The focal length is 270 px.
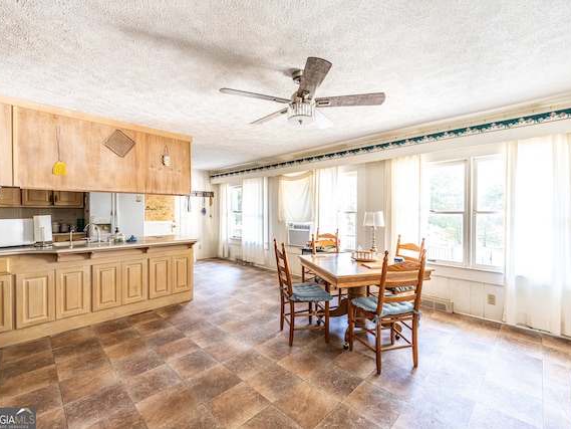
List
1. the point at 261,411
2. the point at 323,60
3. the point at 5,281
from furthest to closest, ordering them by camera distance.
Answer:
the point at 5,281 > the point at 261,411 > the point at 323,60

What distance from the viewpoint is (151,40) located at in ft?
5.89

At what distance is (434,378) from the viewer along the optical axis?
7.00 feet

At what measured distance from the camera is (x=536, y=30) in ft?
5.33

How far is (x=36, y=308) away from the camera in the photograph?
2.92m

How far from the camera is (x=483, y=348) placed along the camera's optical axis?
2572mm

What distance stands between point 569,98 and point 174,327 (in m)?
4.82

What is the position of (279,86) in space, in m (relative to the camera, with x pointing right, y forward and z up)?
(-0.05, 2.43, 1.16)

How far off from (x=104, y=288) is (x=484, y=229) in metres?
4.78

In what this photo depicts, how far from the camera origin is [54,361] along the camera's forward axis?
8.13 feet

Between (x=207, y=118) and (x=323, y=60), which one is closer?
(x=323, y=60)

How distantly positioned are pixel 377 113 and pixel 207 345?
10.3 feet

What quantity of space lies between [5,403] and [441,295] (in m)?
4.42

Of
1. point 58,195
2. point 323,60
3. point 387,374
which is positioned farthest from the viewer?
point 58,195

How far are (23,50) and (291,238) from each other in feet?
15.0

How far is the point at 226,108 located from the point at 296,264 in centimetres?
354

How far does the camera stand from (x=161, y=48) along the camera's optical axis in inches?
74.4

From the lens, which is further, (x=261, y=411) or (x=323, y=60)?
(x=261, y=411)

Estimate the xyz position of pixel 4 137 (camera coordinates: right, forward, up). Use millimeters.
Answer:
(-2744, 2702, 757)

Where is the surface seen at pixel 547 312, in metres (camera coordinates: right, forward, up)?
(2.82, 2.80, -1.06)

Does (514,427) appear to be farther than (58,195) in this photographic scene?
No

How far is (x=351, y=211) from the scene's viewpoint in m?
4.66

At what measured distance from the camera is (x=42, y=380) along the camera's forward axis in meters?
2.19
